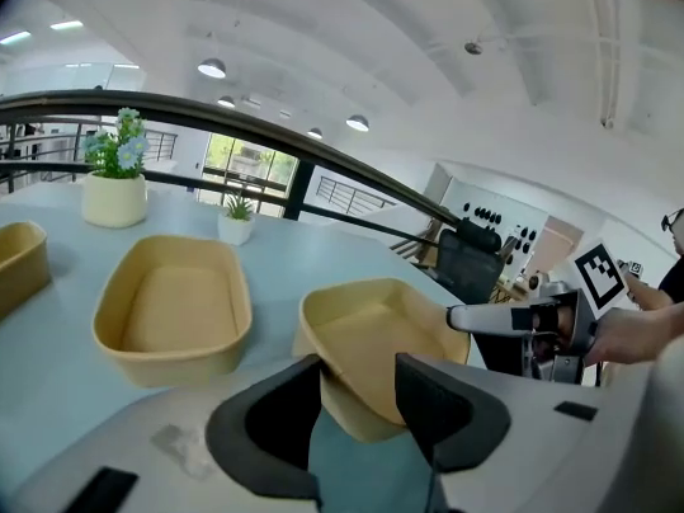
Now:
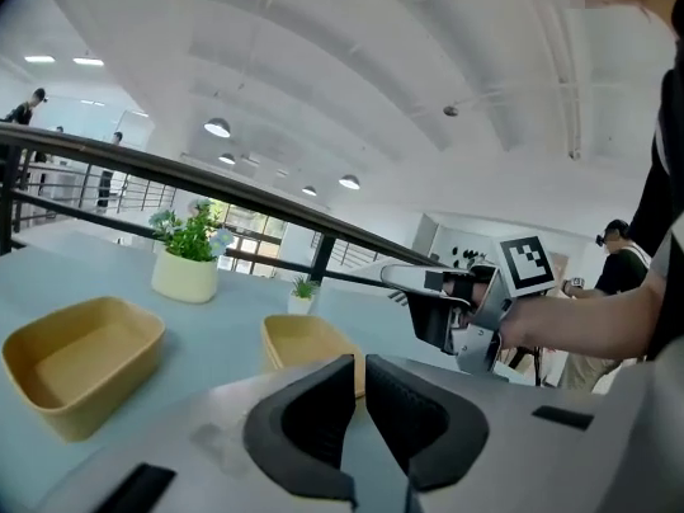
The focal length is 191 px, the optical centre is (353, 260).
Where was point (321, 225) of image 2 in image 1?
[294, 147]
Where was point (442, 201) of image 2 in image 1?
[457, 150]
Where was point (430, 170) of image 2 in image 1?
[448, 115]
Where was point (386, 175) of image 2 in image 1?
[399, 118]
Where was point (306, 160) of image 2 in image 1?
[311, 100]
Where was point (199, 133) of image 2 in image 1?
[195, 78]
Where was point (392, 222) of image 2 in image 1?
[405, 170]
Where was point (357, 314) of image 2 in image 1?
[324, 249]
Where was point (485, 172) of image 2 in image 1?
[508, 123]
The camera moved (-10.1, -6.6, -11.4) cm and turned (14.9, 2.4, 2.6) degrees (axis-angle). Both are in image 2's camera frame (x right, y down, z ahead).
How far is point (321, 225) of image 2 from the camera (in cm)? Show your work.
Match in image 1: (294, 147)
Lens distortion: too large to triangulate
Estimated depth ≈ 74.5 cm
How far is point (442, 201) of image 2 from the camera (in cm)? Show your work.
Match in image 1: (457, 150)
Lens distortion: too large to triangulate
Estimated depth ≈ 378.9 cm
